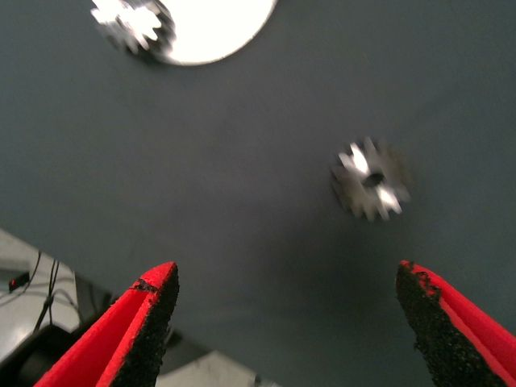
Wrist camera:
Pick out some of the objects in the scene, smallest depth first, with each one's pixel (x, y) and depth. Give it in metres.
silver metal gear: [143, 27], 0.197 m
white round disc: [206, 31], 0.198 m
silver metal gear: [371, 179], 0.227 m

